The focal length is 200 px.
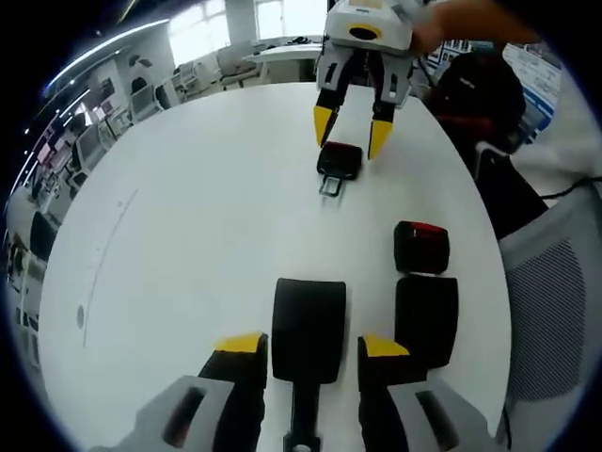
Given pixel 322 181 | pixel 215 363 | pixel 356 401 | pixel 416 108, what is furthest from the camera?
pixel 416 108

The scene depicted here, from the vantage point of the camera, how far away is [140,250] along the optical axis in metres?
0.171

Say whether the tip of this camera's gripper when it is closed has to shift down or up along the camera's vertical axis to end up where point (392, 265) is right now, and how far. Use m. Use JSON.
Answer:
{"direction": "up", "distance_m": 0.037}

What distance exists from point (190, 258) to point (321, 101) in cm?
21.0

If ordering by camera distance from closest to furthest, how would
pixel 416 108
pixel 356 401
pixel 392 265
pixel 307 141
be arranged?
1. pixel 356 401
2. pixel 392 265
3. pixel 307 141
4. pixel 416 108

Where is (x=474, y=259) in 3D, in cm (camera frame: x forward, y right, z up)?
(16.2, 18.0, -2.1)

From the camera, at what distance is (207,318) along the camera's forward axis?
0.140 metres

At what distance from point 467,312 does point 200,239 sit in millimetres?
270

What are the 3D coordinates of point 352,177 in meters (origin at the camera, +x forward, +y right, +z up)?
(0.208, 0.047, 0.069)

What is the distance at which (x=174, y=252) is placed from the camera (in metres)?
0.169

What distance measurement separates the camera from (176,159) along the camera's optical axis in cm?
24.9

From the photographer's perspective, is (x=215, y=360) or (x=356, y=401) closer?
(x=215, y=360)

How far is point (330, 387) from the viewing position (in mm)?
116

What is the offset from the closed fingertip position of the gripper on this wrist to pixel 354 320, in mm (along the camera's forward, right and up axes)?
(25, 30, -3)

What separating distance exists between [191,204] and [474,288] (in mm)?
321

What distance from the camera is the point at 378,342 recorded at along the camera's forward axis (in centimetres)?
9.1

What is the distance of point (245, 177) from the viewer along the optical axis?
21.6cm

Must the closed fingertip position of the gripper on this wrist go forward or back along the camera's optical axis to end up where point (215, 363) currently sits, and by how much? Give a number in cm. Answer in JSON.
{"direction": "back", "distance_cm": 4.7}

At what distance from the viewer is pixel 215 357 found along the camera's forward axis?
7.3 cm

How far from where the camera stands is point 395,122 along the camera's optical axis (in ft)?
0.945

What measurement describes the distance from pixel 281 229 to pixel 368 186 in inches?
4.14

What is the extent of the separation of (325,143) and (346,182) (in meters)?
0.056

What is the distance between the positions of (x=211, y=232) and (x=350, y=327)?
153 mm

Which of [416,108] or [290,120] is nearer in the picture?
[290,120]

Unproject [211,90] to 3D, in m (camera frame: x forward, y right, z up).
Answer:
(2.263, -1.603, 2.431)

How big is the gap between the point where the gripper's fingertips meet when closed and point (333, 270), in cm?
5.9

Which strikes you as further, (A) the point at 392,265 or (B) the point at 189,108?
(B) the point at 189,108
